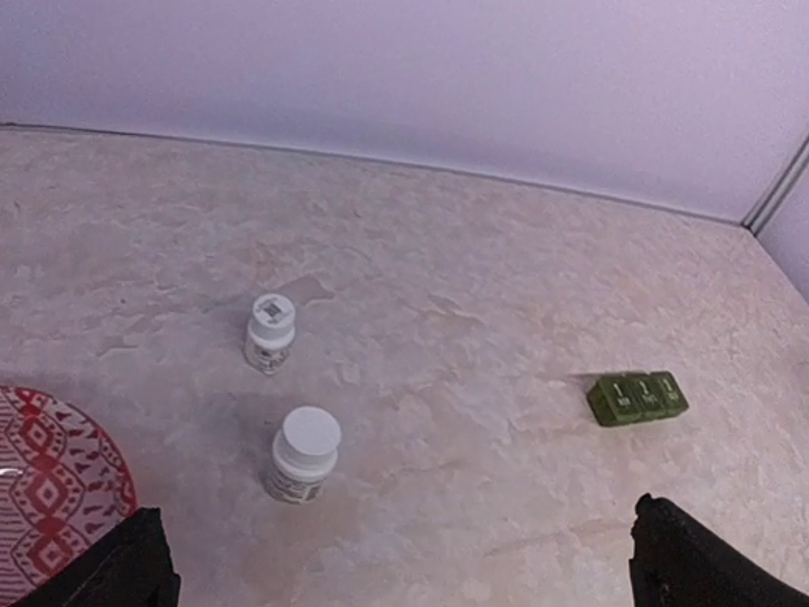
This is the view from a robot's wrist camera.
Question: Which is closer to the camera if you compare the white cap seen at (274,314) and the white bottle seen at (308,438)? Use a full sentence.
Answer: Between the white cap seen at (274,314) and the white bottle seen at (308,438), the one closer to the camera is the white bottle.

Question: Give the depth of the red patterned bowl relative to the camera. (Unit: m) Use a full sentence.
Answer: In this image, the depth of the red patterned bowl is roughly 0.204 m.

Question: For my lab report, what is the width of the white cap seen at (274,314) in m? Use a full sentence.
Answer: The white cap seen at (274,314) is approximately 0.025 m in width.

